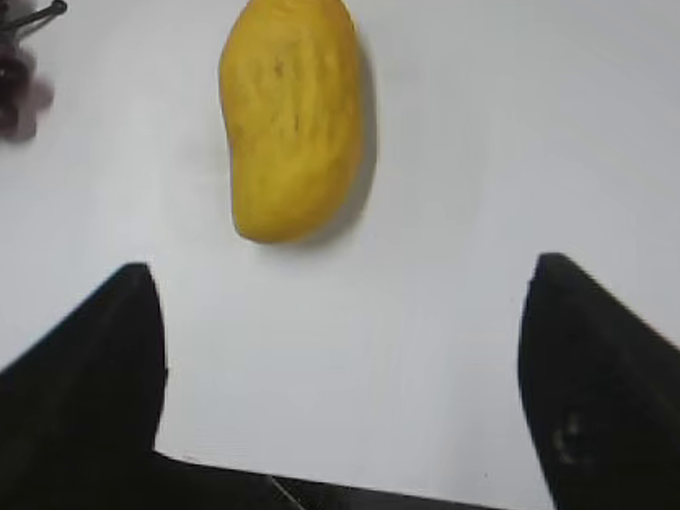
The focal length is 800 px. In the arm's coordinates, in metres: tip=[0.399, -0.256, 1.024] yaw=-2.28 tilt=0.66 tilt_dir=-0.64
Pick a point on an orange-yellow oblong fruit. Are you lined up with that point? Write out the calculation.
Orange-yellow oblong fruit: at (294, 106)
Spot straight below the gripper: (367, 338)
Gap right in the image ≈ -0.027 m
Gap up in the image ≈ 0.091 m
Image right, in the arm's axes = (cos(yaw), sin(yaw)) = (cos(-2.28), sin(-2.28)) = (-0.651, -0.759)
Image up, in the arm's axes = (-sin(yaw), cos(yaw)) = (0.759, -0.651)
Move = gap right · image right + gap up · image up = -0.027 · (-0.651, -0.759) + 0.091 · (0.759, -0.651) = (0.087, -0.039) m
Target = tip + move = (0.399, -0.256) + (0.087, -0.039) = (0.486, -0.295) m
Distance to move = √(0.087² + (-0.039)²) = 0.095 m
Lined up (within 0.02 m)? 0.095 ≥ 0.02, so no
